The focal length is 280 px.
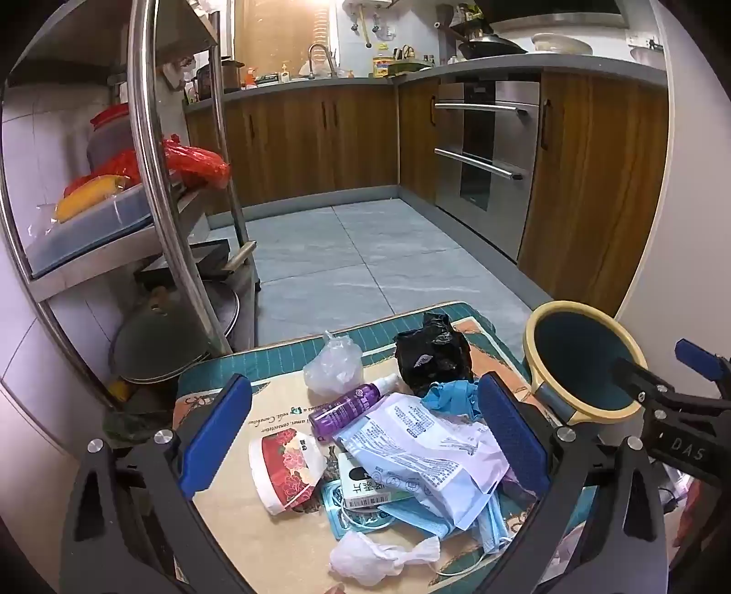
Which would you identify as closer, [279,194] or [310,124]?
[310,124]

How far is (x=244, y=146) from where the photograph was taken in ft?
4.179

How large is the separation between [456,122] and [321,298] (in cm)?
86.1

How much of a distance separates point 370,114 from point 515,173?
1012 mm

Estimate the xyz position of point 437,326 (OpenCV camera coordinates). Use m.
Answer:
(0.092, 0.032, 0.334)

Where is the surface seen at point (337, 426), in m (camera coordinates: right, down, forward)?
(-0.028, 0.145, 0.297)

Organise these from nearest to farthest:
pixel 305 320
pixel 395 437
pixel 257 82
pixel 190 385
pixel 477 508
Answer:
1. pixel 477 508
2. pixel 395 437
3. pixel 190 385
4. pixel 305 320
5. pixel 257 82

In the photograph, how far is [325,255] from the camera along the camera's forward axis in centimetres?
113.9

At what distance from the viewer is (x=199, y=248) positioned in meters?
0.723

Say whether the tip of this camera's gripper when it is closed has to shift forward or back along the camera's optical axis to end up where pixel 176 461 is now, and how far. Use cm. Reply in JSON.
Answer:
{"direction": "back", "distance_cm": 7.6}

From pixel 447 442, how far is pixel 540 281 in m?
0.685

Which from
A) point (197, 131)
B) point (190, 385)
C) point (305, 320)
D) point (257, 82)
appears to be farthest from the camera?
point (257, 82)

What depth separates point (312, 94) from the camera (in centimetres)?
120.1

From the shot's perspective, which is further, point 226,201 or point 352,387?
point 226,201

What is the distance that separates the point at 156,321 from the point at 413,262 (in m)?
0.879

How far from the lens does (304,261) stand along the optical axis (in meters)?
1.106

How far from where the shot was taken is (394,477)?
7.96 inches

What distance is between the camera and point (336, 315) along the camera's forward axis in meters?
0.833

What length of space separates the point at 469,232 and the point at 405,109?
811mm

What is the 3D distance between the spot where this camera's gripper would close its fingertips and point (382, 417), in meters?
0.184

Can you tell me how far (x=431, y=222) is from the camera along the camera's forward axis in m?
1.377

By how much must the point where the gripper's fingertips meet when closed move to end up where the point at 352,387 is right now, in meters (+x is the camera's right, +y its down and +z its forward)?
(-0.011, 0.071, 0.197)

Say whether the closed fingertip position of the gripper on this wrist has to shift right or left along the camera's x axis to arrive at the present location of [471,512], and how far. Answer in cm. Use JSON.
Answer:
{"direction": "right", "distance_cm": 8.8}

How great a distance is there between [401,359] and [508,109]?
769 mm

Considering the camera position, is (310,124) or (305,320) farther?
(310,124)

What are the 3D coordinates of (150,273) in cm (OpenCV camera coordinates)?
(-60.5, -7.6, 63.9)

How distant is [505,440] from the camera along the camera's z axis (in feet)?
0.261
